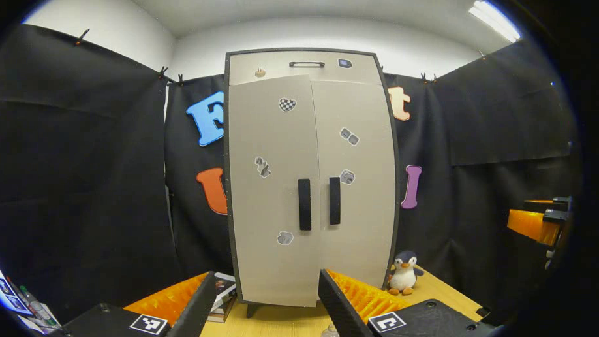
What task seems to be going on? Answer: A gripper seems to be approaching a closed two-door cabinet, perhaps to open it.
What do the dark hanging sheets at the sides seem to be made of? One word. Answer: Fabric
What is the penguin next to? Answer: The penguin is next to the lower right side of the cabinet.
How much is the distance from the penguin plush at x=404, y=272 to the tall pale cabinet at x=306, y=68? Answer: 918 millimeters.
